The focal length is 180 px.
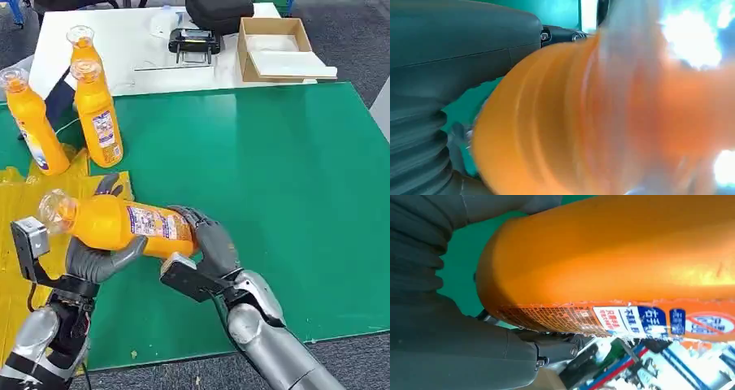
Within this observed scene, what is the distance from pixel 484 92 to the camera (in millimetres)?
404

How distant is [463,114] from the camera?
1.212 ft

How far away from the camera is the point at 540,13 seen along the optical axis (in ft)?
1.660
